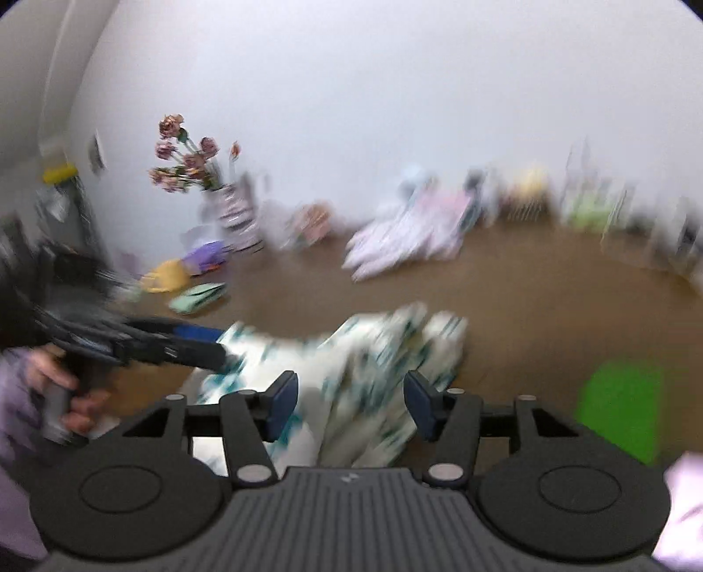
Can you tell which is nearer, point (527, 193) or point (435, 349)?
point (435, 349)

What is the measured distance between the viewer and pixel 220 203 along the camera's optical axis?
3.469 ft

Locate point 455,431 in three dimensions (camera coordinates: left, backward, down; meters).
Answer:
(-0.025, -0.073, 0.032)

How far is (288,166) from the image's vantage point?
0.979 metres

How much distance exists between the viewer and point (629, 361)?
19.5 centimetres

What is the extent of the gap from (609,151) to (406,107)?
1.642 feet

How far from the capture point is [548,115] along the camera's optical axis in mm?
546

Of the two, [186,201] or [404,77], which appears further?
[186,201]

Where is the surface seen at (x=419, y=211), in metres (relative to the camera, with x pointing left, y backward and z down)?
(-0.125, -0.599, -0.170)

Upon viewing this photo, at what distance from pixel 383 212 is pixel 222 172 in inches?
26.49

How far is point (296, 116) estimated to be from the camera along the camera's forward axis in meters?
0.870

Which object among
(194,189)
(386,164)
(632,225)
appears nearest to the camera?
(632,225)

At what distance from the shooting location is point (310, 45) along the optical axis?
2.368 feet

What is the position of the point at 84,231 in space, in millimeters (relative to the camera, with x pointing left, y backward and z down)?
(2444, -2191, -641)

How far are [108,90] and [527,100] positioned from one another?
2.280 metres

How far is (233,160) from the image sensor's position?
107.8 centimetres

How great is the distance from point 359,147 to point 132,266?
2.123 metres

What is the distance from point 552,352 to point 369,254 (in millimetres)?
359

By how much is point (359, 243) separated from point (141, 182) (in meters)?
1.643

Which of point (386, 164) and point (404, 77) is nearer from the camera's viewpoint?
point (404, 77)

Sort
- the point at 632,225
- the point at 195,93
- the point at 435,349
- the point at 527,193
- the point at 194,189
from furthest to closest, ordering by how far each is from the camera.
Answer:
the point at 194,189 > the point at 195,93 > the point at 527,193 > the point at 632,225 > the point at 435,349

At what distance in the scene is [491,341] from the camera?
0.284 meters

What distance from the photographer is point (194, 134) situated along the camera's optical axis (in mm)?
1125
